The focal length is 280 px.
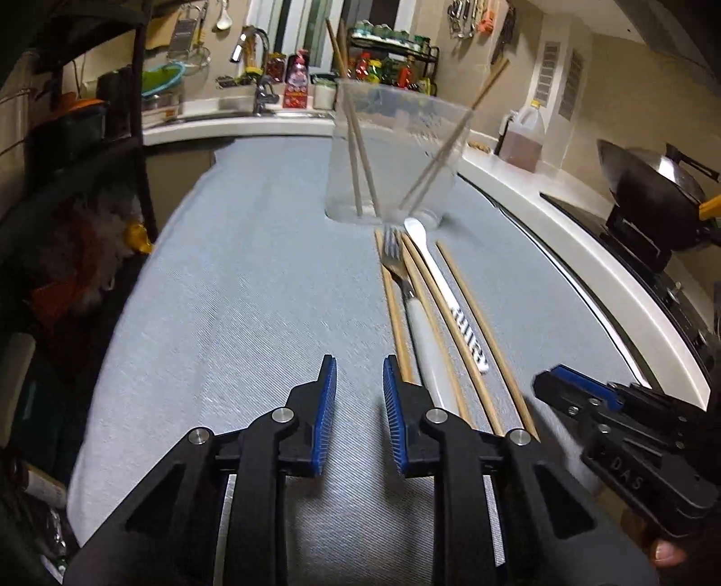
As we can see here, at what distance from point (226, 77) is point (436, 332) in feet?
3.891

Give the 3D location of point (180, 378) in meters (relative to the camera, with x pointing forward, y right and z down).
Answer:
(0.130, -0.105, 0.050)

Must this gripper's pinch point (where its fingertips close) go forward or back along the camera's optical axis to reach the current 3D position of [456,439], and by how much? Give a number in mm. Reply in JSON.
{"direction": "back", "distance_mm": 70}

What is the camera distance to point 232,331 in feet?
0.540

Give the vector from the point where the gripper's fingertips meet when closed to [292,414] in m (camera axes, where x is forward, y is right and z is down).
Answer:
(-0.055, -0.020, 0.002)

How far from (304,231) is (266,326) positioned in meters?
0.131

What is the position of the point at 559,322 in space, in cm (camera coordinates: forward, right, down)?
(22.9, 20.2, 3.1)

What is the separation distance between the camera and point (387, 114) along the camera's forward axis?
0.233 metres

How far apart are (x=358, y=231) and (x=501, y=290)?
0.161m

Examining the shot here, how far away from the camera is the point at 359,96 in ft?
0.706

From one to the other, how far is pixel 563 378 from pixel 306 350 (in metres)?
0.161

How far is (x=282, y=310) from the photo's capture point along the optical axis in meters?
0.187

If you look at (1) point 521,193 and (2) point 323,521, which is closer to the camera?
(2) point 323,521

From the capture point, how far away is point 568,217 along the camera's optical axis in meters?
0.373

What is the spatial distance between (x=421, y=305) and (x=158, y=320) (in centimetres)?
19.2

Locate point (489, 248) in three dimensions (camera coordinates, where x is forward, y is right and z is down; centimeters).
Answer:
(31.8, 16.1, -5.6)

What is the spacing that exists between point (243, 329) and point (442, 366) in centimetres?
12.9

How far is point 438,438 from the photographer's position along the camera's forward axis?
0.064 m

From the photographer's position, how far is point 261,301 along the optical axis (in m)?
0.189

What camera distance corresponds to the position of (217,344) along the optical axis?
15.4 centimetres

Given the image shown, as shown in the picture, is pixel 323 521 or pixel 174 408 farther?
pixel 174 408

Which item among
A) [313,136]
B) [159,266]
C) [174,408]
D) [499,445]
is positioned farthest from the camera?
[313,136]

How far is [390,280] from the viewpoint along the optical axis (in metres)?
0.233

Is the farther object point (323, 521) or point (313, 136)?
point (313, 136)

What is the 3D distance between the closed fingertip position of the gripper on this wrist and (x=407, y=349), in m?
0.057

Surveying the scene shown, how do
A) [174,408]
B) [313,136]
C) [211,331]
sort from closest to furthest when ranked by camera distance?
[174,408] → [211,331] → [313,136]

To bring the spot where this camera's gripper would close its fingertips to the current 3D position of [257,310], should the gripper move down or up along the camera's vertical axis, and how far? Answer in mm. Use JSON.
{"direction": "up", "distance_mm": 22}
